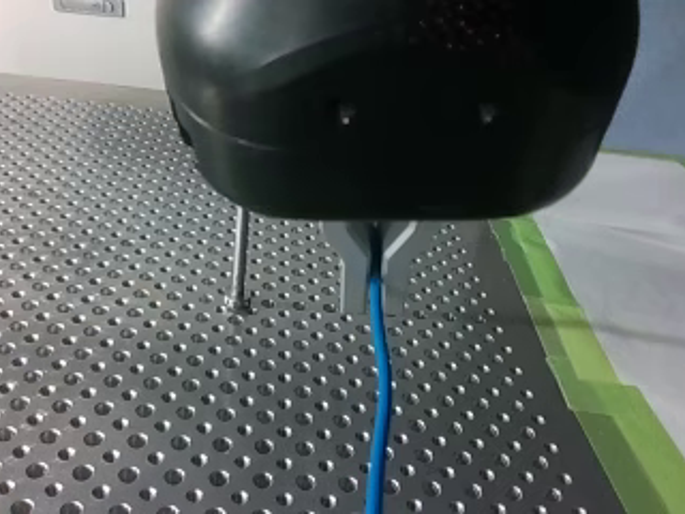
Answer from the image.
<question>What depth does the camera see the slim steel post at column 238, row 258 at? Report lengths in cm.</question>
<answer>39.2 cm</answer>
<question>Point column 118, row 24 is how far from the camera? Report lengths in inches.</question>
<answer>44.3 in</answer>
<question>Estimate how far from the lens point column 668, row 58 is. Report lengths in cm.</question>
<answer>98.8 cm</answer>
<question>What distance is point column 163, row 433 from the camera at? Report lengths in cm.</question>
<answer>31.2 cm</answer>
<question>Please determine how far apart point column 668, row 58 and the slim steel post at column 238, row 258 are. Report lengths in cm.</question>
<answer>85.8 cm</answer>
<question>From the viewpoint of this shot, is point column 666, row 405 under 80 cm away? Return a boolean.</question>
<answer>true</answer>
